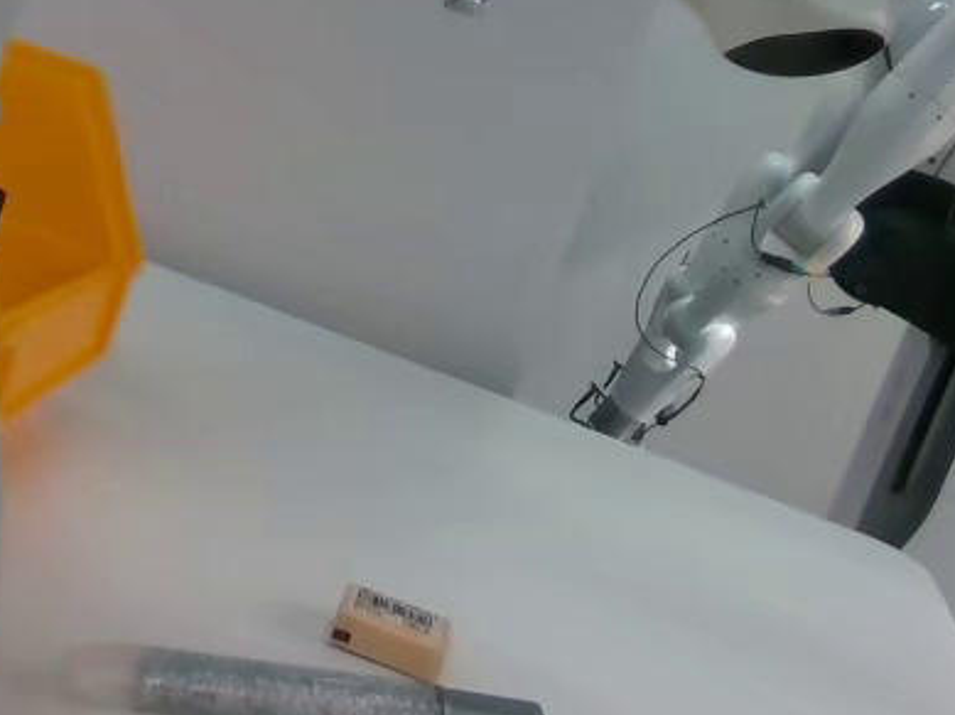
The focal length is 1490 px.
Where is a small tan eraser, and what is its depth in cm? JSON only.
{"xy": [384, 630], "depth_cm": 41.7}
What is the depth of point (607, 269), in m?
2.44
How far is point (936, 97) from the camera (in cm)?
172.9
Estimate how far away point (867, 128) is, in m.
1.77
